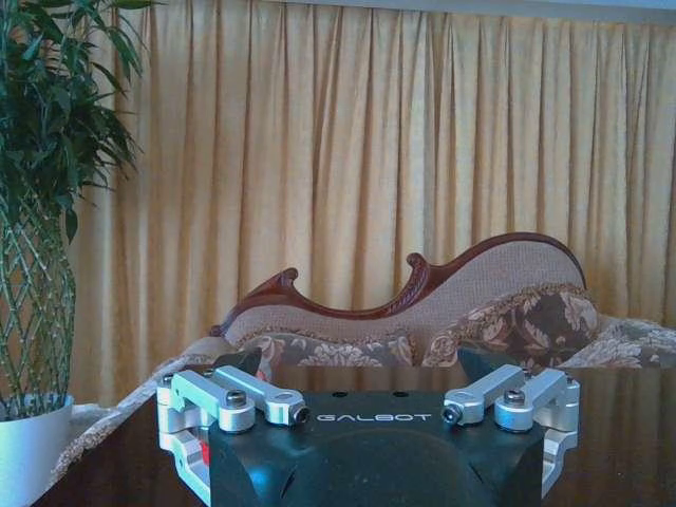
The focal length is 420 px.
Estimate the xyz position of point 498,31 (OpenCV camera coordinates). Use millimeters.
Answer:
(930, -1339, 2433)

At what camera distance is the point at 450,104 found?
7.916ft

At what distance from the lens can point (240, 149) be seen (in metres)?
2.323

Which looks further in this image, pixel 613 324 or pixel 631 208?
pixel 631 208

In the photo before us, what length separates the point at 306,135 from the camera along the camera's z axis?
7.580ft

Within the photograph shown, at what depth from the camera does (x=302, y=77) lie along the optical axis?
2314 millimetres

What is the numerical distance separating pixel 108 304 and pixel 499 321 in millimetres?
1984

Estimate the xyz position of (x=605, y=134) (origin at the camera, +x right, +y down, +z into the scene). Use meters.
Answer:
(1.609, -0.751, 2.501)

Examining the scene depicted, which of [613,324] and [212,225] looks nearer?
[613,324]

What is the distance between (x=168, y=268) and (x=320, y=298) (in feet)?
2.836

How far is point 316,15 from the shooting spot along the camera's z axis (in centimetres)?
232.5

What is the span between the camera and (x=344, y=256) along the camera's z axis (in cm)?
237.1

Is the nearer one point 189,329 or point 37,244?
point 37,244

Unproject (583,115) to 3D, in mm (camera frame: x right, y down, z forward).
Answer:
(1459, -856, 2475)

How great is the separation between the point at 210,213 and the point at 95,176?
62.9 centimetres

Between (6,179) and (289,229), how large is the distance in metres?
1.268

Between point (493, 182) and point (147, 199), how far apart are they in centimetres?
198.5

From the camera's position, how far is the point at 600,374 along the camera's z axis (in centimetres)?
65.6

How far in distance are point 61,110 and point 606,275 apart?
2916 mm

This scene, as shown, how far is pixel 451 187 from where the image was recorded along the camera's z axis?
243.1 centimetres

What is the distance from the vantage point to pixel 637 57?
2497 mm
